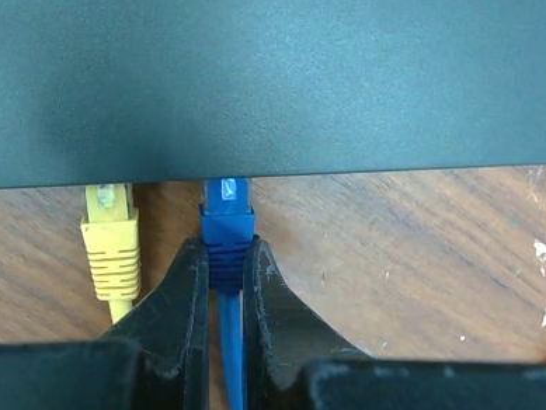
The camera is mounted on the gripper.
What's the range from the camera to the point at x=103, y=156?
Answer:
11.3 centimeters.
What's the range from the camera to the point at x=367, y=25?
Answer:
11.4 centimeters.
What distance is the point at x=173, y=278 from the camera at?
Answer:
11.1 centimeters.
